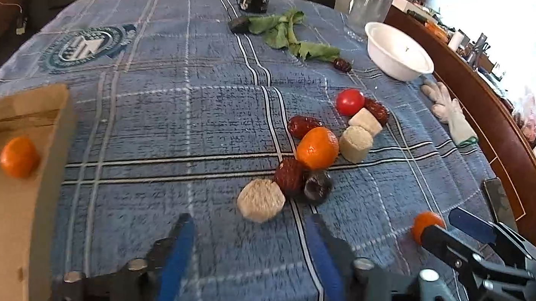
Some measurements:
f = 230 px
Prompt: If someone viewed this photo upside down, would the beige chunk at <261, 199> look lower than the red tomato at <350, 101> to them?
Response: no

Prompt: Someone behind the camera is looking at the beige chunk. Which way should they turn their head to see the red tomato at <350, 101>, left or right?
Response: right

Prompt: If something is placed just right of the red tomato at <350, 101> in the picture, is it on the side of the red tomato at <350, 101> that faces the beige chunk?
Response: no

